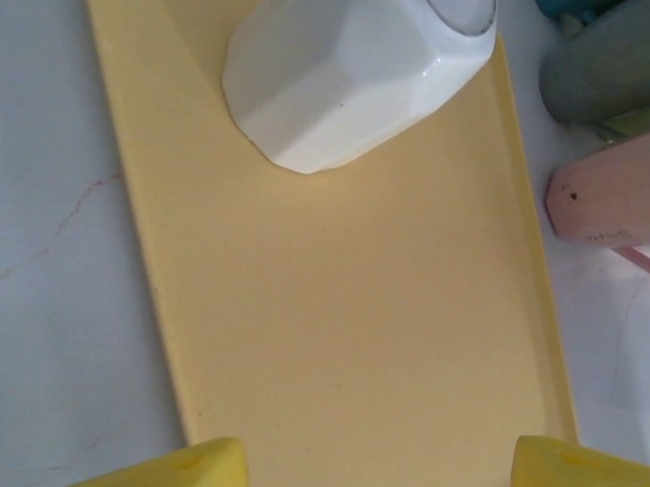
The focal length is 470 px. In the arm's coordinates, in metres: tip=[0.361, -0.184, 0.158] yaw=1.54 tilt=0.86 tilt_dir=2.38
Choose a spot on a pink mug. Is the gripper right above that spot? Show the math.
Pink mug: pixel (637, 184)
Where the gripper would land: (187, 407)
Error right in the picture ≈ 0.262 m
Error up in the picture ≈ 0.133 m
Picture right, in the arm's axes = (cos(yaw), sin(yaw)) = (cos(1.54), sin(1.54)) = (0.031, 1.000)
Picture up, in the arm's axes = (-sin(yaw), cos(yaw)) = (-1.000, 0.031)
Move = error right × picture right + error up × picture up = 0.262 × (0.031, 1.000) + 0.133 × (-1.000, 0.031) = (-0.125, 0.266) m
New position = tip + move = (0.361, -0.184) + (-0.125, 0.266) = (0.236, 0.082) m
Length of the move = √((-0.125)² + 0.266²) = 0.294 m
Lined up (within 0.02 m)? 0.294 ≥ 0.02, so no
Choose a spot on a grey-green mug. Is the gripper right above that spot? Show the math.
Grey-green mug: pixel (612, 63)
Where the gripper would land: (187, 407)
Error right in the picture ≈ 0.266 m
Error up in the picture ≈ 0.228 m
Picture right, in the arm's axes = (cos(yaw), sin(yaw)) = (cos(1.54), sin(1.54)) = (0.031, 1.000)
Picture up, in the arm's axes = (-sin(yaw), cos(yaw)) = (-1.000, 0.031)
Move = error right × picture right + error up × picture up = 0.266 × (0.031, 1.000) + 0.228 × (-1.000, 0.031) = (-0.220, 0.273) m
New position = tip + move = (0.361, -0.184) + (-0.220, 0.273) = (0.141, 0.089) m
Length of the move = √((-0.220)² + 0.273²) = 0.351 m
Lined up (within 0.02 m)? 0.351 ≥ 0.02, so no
